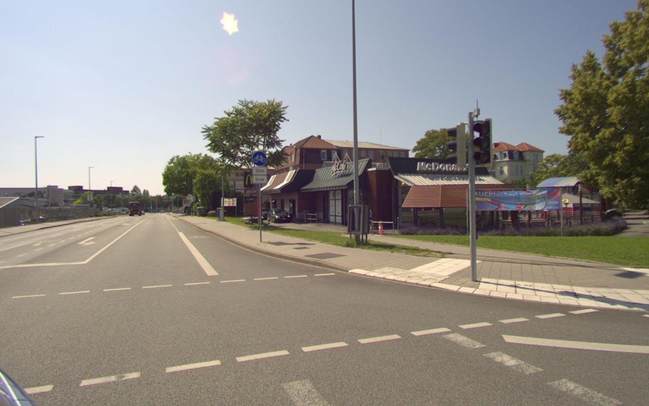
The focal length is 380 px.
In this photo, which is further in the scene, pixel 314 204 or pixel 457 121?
pixel 314 204

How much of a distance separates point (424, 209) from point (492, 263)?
20.7m

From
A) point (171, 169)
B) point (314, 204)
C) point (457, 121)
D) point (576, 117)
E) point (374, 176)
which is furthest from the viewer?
point (171, 169)

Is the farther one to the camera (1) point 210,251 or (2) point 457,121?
(1) point 210,251

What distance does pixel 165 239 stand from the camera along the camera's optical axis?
56.9 ft

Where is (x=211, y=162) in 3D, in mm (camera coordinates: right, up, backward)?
(-21604, 7434, -71032)

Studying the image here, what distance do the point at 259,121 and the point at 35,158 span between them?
30511 millimetres

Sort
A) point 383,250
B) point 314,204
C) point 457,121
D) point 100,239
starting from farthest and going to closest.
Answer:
point 314,204
point 100,239
point 383,250
point 457,121

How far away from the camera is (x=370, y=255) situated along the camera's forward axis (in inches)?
402

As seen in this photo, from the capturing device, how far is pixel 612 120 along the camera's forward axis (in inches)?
720

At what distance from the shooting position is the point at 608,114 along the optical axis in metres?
18.7

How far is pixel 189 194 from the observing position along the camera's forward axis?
7106 centimetres

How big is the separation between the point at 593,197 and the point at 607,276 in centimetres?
3332

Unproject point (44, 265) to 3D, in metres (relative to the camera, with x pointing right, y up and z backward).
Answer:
(-7.02, -1.53, -9.20)

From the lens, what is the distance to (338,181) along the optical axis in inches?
1245

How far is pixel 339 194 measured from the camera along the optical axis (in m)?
33.6

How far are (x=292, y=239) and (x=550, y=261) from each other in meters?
8.57

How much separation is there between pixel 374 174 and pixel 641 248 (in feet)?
62.0

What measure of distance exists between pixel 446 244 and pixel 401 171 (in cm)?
1579

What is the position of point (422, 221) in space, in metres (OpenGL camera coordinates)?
(7.68, -1.37, -30.32)

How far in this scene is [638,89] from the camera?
17.1 metres

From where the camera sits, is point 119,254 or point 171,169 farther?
point 171,169

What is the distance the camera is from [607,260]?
29.8 feet
